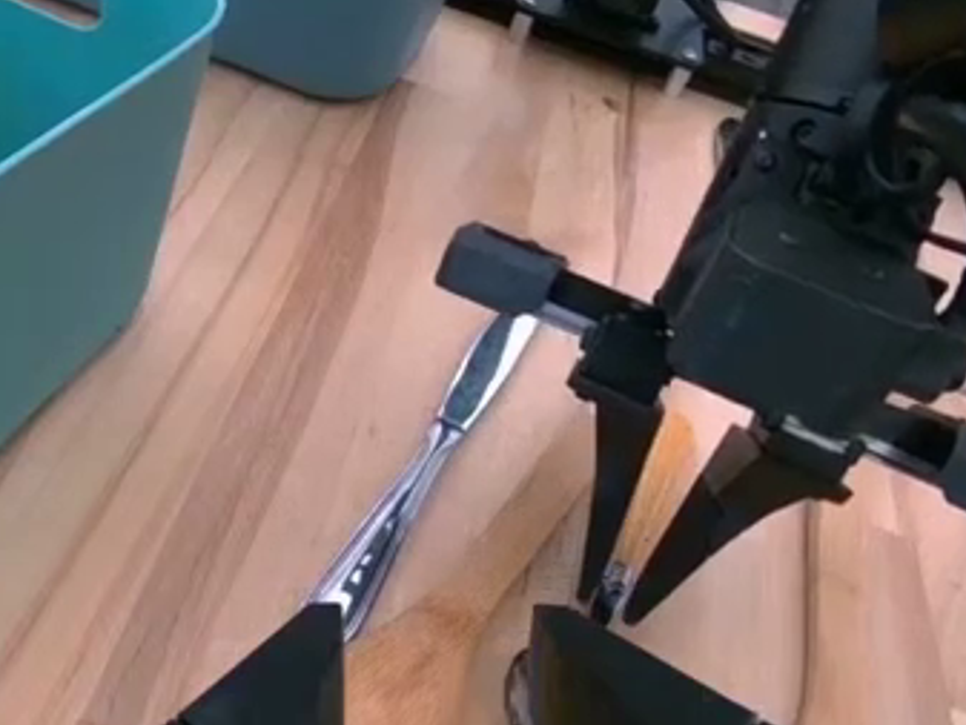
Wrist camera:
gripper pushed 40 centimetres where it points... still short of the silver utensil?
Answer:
No.
